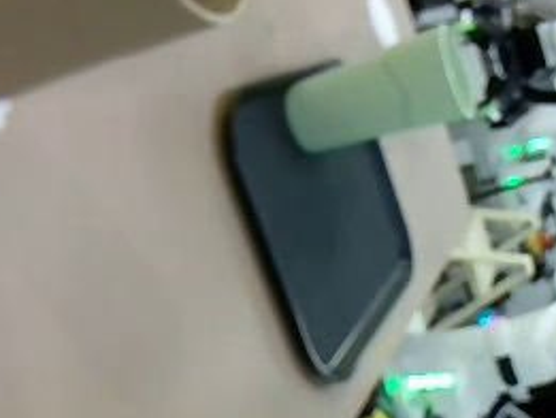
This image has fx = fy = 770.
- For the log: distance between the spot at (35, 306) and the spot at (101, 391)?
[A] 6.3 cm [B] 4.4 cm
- A
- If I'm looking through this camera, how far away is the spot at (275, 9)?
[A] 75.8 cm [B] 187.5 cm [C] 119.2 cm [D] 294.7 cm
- A
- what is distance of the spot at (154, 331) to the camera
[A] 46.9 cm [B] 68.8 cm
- A
